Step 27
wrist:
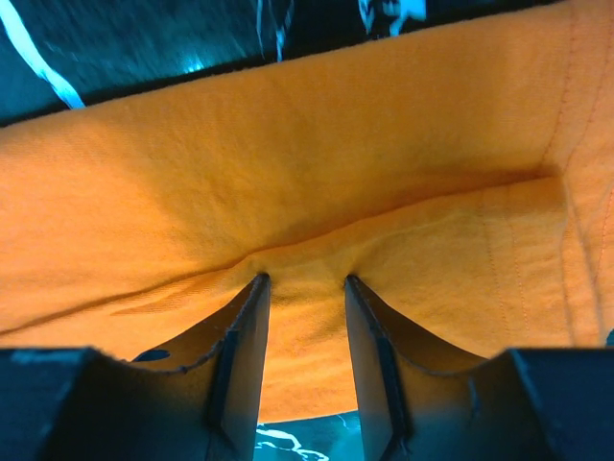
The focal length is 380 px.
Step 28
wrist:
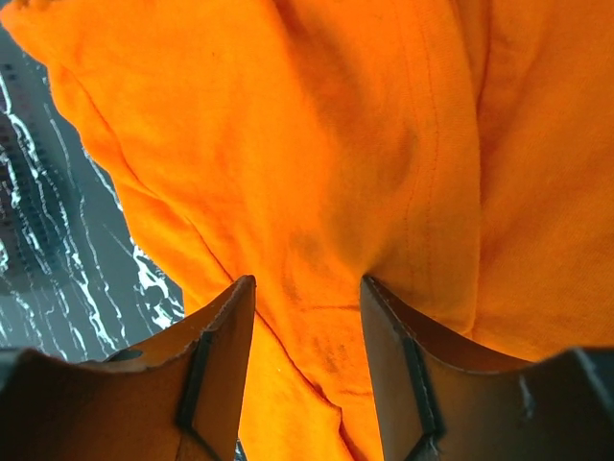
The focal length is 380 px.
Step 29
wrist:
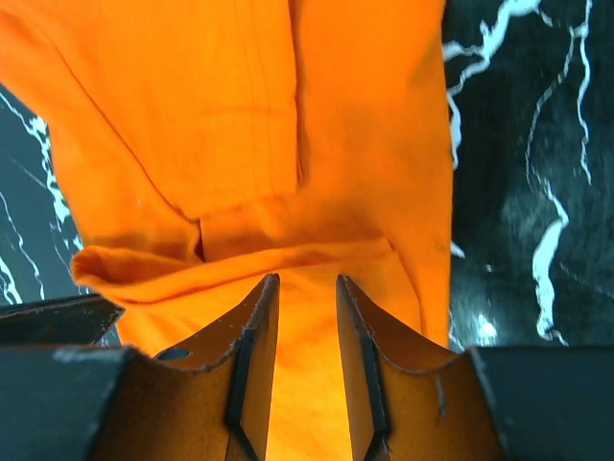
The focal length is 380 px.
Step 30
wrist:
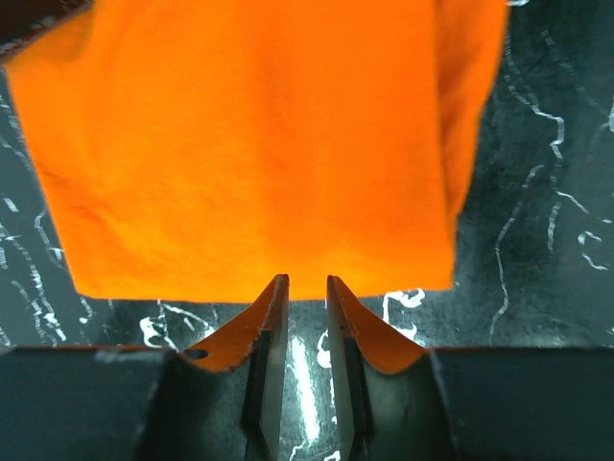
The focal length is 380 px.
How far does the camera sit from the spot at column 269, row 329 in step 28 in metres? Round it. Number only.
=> 0.18
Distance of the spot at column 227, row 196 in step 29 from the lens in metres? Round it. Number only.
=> 0.17
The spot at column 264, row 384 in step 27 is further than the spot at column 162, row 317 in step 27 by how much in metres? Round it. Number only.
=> 0.03
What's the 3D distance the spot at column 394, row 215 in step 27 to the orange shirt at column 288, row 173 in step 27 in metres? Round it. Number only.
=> 0.04
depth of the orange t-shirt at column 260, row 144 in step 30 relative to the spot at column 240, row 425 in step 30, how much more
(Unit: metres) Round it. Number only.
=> 0.10
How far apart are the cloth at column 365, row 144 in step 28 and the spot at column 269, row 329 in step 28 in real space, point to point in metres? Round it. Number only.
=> 0.10
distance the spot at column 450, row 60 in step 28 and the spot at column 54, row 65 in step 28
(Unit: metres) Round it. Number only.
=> 0.18
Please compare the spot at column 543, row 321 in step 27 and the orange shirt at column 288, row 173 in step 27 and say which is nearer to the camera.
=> orange shirt at column 288, row 173 in step 27
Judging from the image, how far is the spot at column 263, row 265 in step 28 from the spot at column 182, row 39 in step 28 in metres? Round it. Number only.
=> 0.10
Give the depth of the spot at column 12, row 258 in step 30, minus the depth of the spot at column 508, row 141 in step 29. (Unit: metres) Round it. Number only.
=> 0.13
